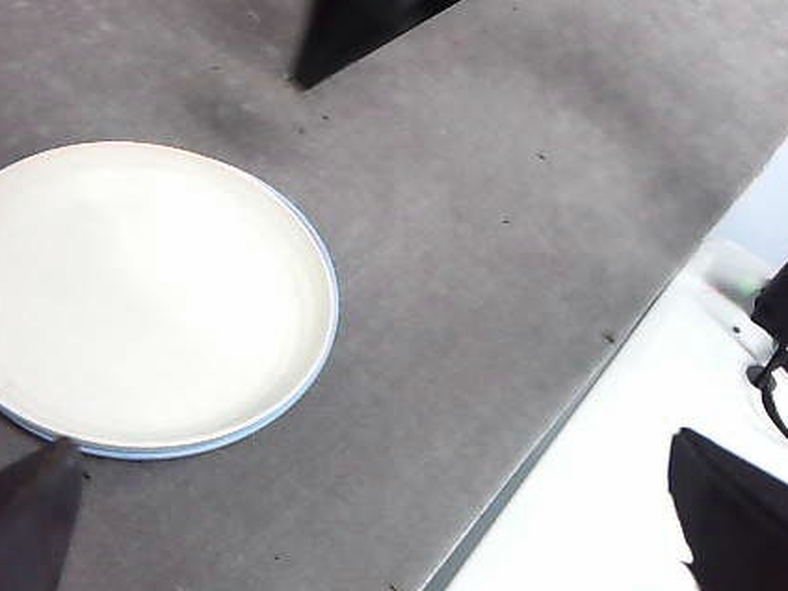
Question: Left of the end effector or right of it, where's the white plate at pixel <132, 294>?
Answer: left

